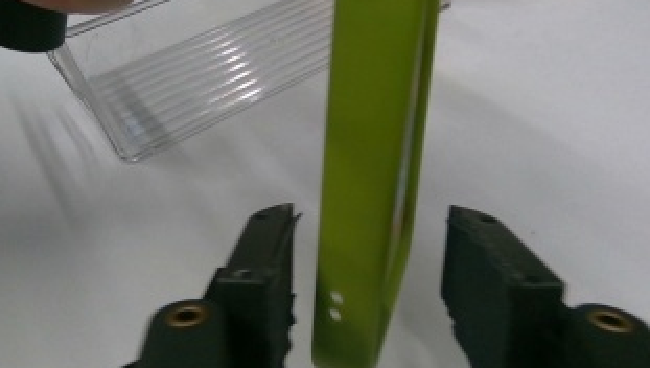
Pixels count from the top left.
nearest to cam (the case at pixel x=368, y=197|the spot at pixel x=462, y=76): The case at pixel x=368, y=197
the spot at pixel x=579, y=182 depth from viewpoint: 20.8 cm
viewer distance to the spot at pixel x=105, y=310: 18.0 cm
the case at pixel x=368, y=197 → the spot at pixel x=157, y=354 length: 4.0 cm
